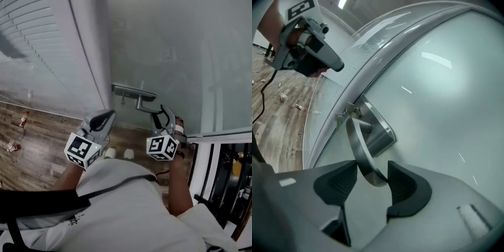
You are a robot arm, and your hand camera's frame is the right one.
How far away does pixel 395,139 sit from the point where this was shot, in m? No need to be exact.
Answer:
Close to 0.14 m.
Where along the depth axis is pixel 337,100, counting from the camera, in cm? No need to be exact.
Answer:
It's roughly 22 cm from the lens.
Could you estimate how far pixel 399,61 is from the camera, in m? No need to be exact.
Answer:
I'd estimate 0.17 m.
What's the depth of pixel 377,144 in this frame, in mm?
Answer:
Pixel 377,144 sits about 152 mm away.
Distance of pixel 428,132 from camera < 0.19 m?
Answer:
yes
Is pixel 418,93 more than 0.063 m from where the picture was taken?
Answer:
yes
